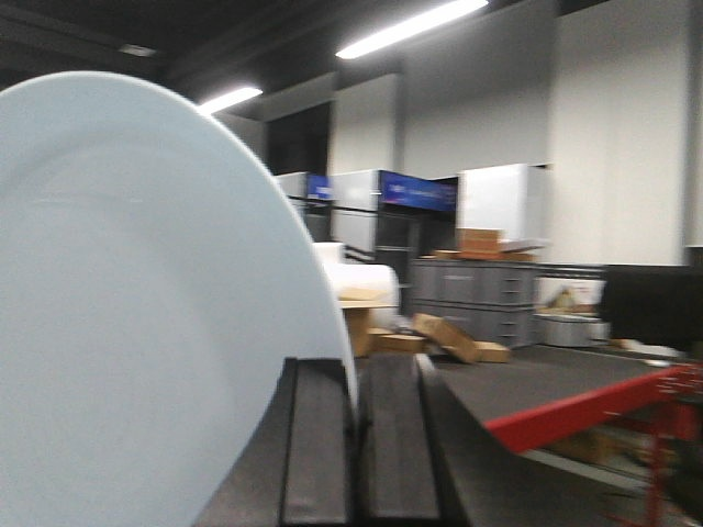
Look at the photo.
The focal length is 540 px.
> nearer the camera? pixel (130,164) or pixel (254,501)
It looks like pixel (254,501) is nearer.
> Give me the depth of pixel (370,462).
Roughly 3.4 inches from the viewpoint.
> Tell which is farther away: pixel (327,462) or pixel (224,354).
It's pixel (224,354).
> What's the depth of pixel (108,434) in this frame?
About 6.3 inches from the camera.
